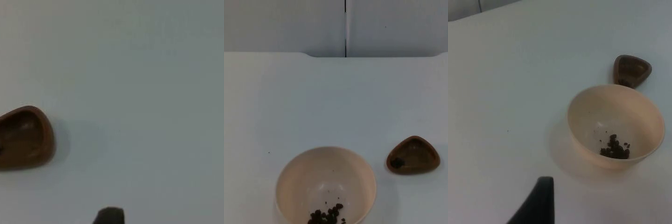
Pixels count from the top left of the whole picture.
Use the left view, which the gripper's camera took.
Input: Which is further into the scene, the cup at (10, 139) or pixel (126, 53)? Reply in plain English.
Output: Pixel (126, 53), by depth.
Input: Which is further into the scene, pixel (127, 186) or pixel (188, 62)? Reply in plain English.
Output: Pixel (188, 62), by depth.
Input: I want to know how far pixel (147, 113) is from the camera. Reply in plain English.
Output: 0.50 m from the camera.
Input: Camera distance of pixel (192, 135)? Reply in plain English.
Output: Pixel (192, 135) sits about 0.48 m away.
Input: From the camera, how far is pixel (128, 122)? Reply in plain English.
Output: Somewhere near 0.50 m.
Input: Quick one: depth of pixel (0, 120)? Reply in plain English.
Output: That's 0.48 m.
